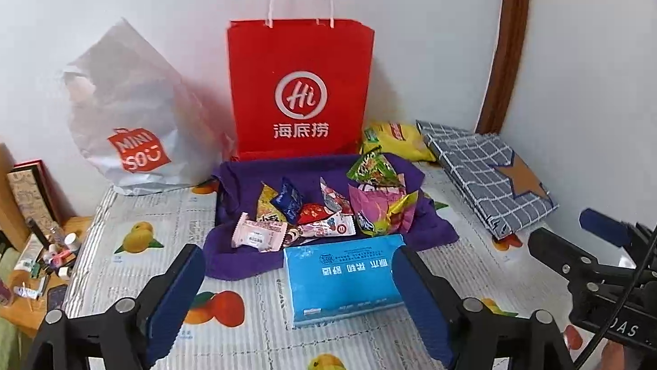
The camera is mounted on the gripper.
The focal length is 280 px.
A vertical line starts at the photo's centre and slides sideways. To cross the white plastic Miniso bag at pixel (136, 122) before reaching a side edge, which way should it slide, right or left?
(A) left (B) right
A
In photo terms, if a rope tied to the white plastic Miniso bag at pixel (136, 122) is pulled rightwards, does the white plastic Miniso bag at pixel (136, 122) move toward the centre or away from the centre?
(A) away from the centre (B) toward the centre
B
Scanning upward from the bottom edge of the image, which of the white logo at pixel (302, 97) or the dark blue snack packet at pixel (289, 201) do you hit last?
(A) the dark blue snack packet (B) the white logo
B
